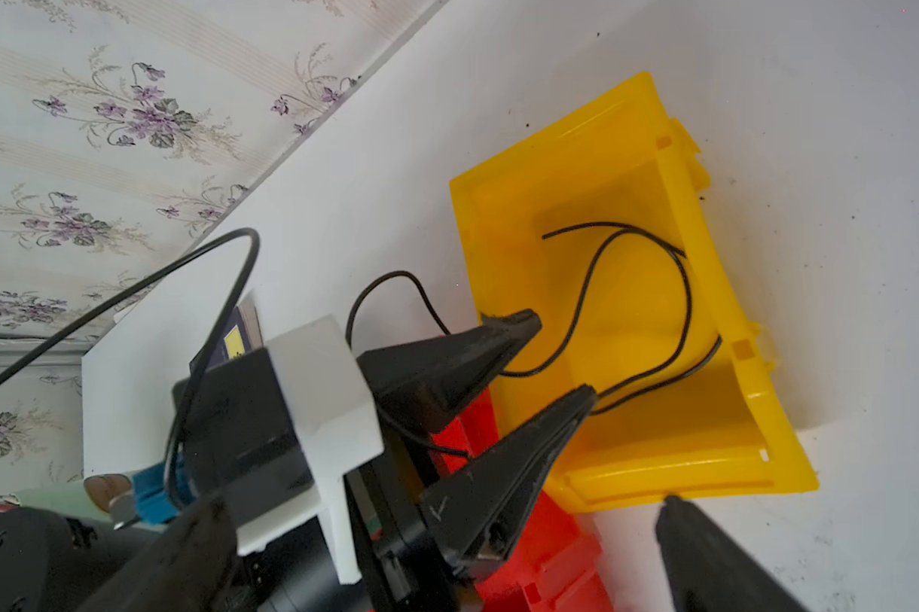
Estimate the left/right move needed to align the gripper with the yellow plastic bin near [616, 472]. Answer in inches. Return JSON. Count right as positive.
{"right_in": 3.5}

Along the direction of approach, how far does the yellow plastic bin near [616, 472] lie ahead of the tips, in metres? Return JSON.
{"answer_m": 0.112}

